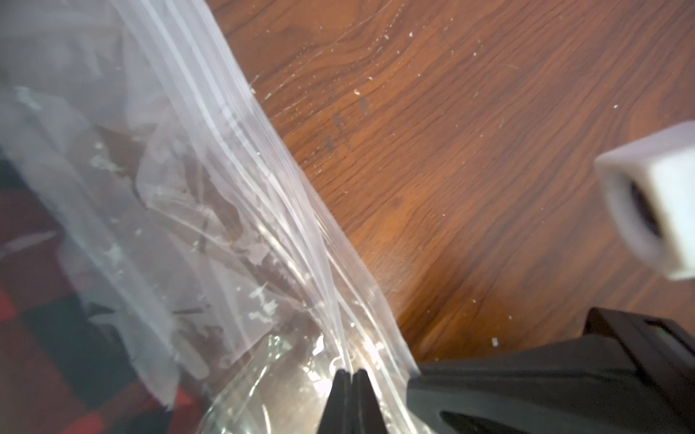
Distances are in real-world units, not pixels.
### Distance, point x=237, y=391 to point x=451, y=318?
11.5cm

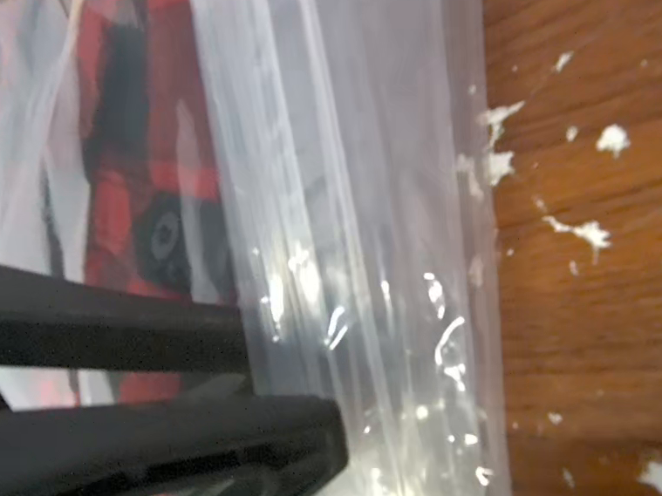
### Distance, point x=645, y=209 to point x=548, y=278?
2.0cm

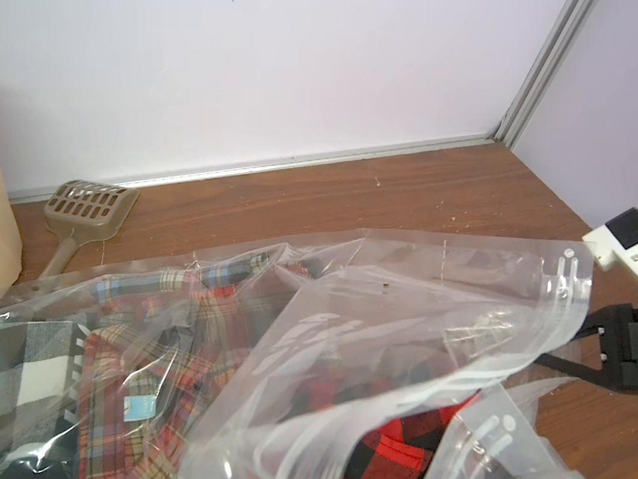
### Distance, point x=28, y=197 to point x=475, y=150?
70.4cm

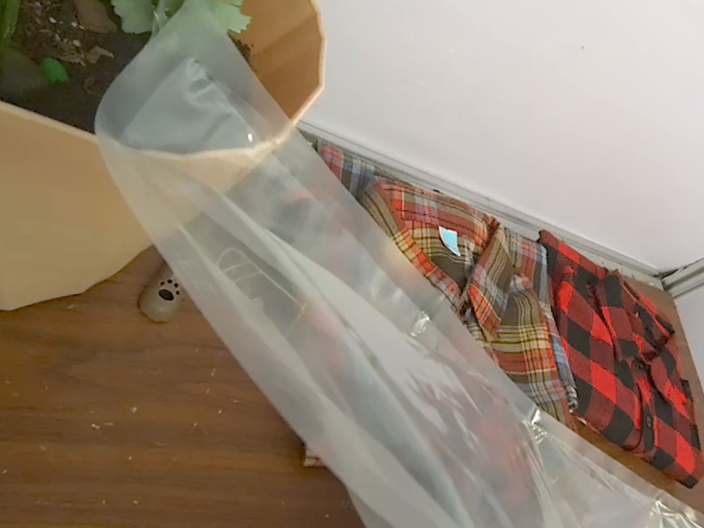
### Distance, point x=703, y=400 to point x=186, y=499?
73.6cm

